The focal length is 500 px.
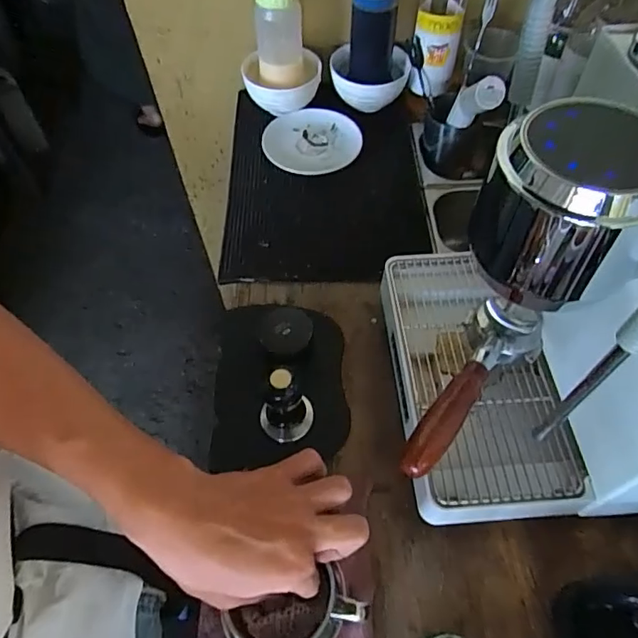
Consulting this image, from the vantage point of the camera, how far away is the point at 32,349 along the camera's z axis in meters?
0.301

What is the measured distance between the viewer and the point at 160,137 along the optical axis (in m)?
2.078

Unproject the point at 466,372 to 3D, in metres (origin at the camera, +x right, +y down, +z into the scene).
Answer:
(0.134, 0.048, 0.455)

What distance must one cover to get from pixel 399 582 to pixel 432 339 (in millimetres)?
246

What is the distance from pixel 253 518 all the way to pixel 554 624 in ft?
1.037

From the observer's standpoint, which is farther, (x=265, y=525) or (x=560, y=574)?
(x=560, y=574)

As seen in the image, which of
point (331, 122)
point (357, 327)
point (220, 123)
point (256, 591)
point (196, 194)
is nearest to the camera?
point (256, 591)

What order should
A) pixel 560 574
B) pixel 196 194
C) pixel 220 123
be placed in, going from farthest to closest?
pixel 196 194
pixel 220 123
pixel 560 574

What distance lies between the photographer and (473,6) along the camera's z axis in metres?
0.845

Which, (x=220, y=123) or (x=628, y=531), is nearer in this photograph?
(x=628, y=531)

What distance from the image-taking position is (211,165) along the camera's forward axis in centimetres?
103.2

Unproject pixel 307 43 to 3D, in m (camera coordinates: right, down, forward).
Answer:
(-0.020, -0.471, 0.857)

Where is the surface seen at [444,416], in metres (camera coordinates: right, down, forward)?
(0.107, 0.083, 0.428)

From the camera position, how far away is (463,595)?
1.517ft

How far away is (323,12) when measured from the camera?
0.818 metres

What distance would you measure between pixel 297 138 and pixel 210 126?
260 mm

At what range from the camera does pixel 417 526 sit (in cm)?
48.9

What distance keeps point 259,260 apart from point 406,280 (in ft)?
1.077

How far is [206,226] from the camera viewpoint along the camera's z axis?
1195 mm

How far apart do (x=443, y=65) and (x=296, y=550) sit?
755mm

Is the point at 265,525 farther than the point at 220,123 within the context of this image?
No

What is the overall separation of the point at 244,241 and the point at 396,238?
9.92 inches

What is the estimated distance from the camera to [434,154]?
80.3 cm
